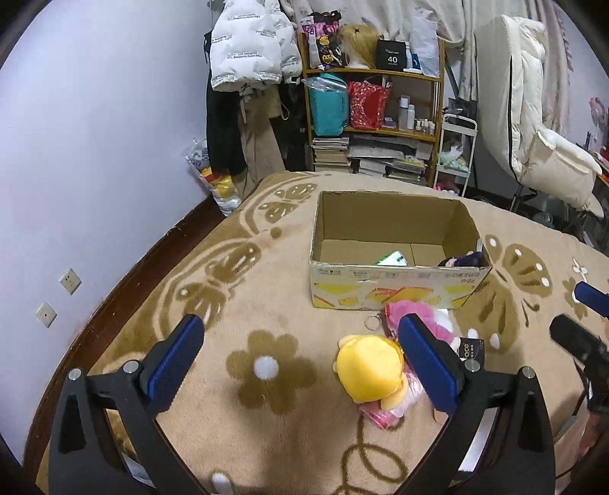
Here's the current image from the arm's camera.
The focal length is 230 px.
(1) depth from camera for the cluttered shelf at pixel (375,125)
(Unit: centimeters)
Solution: 103.8 centimeters
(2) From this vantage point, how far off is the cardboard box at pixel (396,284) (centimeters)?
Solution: 27.4 centimeters
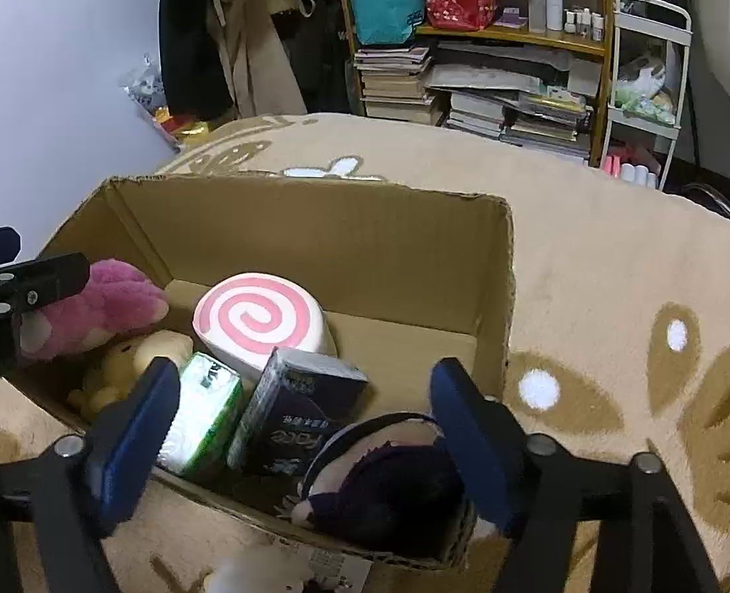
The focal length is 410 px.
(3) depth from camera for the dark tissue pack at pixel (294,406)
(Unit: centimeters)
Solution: 16.6 centimeters
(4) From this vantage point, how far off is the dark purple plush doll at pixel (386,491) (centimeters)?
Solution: 10.9 centimeters
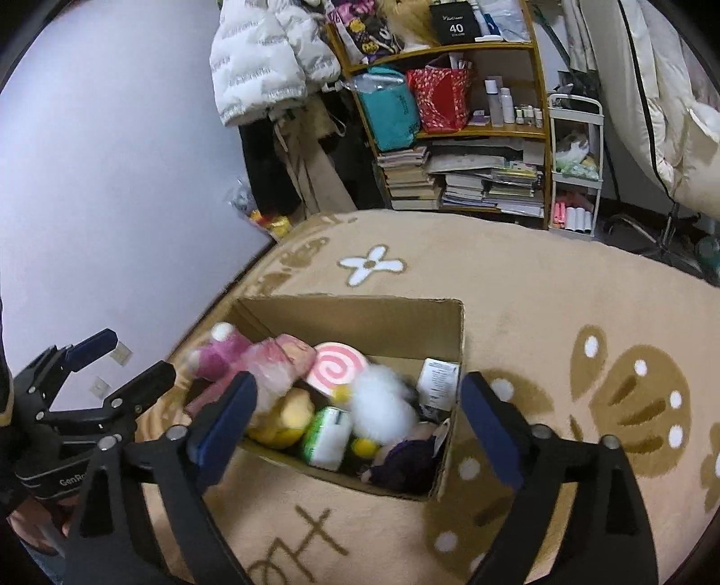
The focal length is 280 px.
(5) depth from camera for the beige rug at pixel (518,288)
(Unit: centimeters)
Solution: 32.1 centimeters
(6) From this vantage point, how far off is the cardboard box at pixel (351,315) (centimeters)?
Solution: 25.6 centimeters
